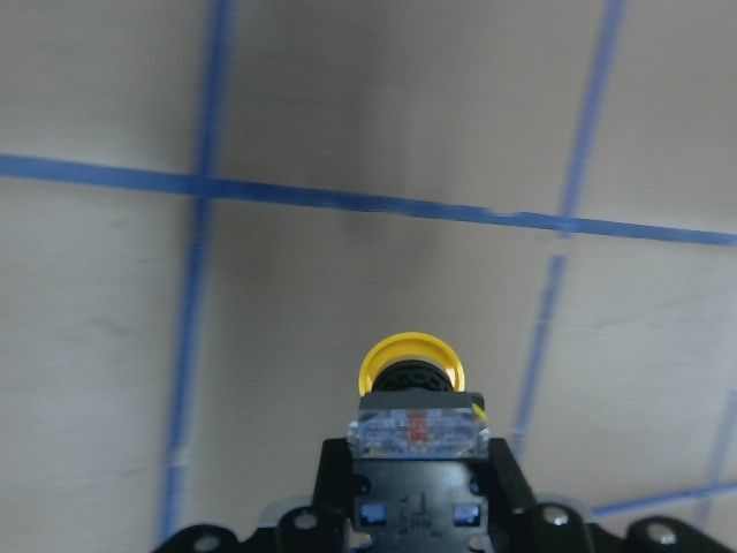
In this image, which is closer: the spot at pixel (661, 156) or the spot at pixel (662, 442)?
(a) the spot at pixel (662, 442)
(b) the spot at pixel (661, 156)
b
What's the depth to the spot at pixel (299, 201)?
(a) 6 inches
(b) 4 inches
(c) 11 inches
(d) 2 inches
c
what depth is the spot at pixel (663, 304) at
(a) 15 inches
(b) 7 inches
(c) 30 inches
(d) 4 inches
a
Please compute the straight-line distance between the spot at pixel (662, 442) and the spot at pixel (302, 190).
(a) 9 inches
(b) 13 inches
b
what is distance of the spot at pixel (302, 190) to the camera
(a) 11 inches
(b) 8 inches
a
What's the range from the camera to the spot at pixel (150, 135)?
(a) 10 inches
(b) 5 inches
a
